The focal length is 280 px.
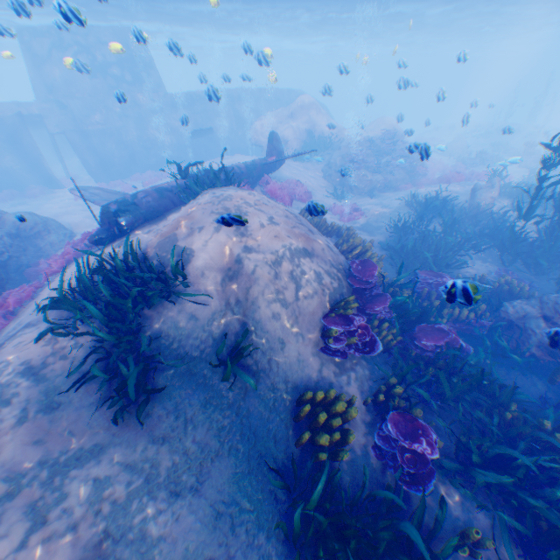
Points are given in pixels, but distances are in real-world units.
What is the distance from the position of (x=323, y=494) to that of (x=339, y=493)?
1.12 ft

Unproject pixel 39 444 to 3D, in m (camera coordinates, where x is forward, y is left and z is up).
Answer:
(4.11, 3.53, -2.41)

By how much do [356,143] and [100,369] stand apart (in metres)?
22.7

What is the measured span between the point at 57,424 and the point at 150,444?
55.9 inches

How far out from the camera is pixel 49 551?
345cm

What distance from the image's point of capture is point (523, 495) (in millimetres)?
4289

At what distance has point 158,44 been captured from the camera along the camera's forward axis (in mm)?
40969

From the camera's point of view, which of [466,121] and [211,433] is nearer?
[211,433]

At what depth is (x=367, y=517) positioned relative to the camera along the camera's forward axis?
446 cm

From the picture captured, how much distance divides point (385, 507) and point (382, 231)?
1169 centimetres

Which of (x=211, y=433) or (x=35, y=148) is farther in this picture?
(x=35, y=148)

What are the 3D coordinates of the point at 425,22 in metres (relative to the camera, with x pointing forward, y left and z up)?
(32.44, -16.88, 29.85)

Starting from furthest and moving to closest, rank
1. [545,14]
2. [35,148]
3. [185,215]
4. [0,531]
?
[545,14] → [35,148] → [185,215] → [0,531]

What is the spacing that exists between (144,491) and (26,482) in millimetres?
1525

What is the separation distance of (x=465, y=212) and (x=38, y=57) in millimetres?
33031

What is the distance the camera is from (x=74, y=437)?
4297 mm

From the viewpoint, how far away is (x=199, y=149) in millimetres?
27156

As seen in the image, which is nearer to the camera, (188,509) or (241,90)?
(188,509)

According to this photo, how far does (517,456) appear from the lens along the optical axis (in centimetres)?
461

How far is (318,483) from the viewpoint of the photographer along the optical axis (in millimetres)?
4086

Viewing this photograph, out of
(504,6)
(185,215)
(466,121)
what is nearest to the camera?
(185,215)

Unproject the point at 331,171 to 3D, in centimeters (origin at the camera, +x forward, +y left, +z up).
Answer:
(2055, -376, 799)

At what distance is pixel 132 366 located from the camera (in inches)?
185
